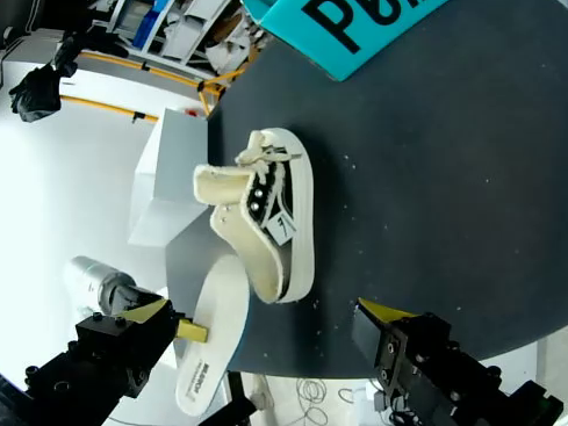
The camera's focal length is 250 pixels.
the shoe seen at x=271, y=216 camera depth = 11.7 inches
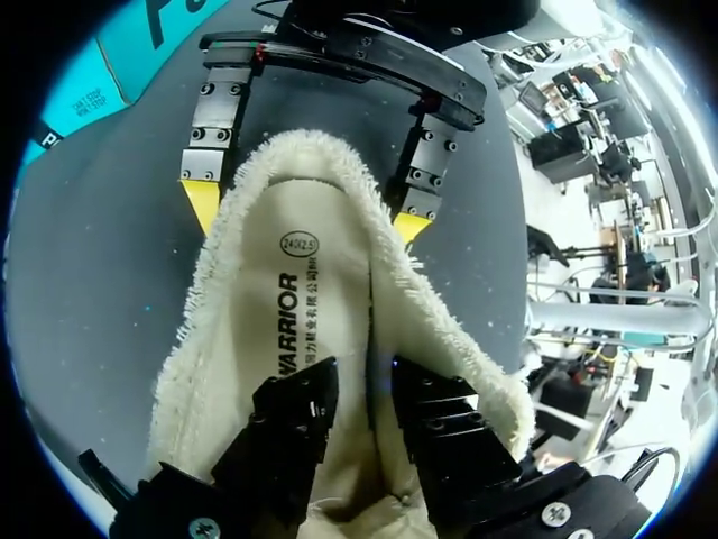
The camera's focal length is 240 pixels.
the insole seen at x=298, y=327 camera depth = 4.1 inches
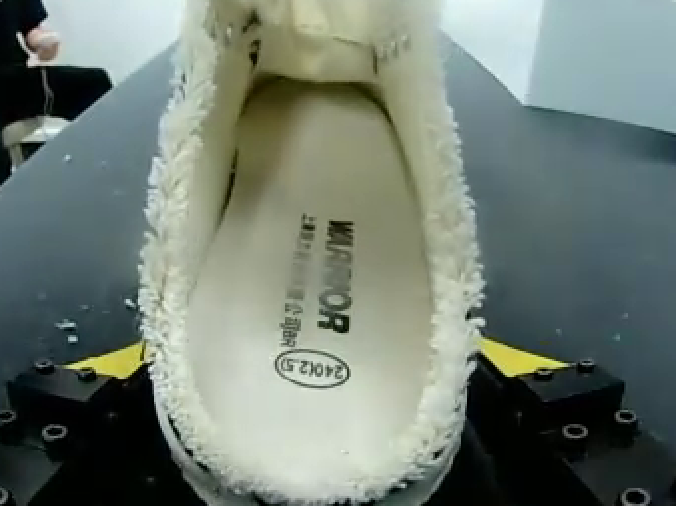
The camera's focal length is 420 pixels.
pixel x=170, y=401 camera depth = 3.0 inches
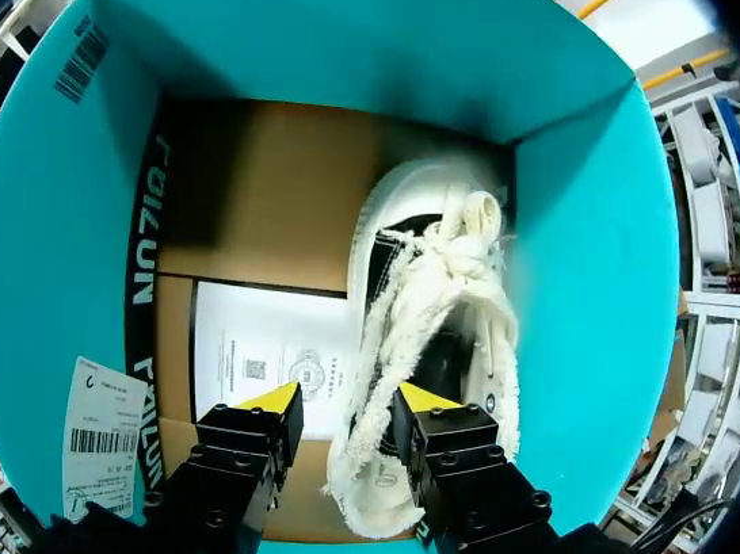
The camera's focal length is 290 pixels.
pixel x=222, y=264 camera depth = 7.0 inches
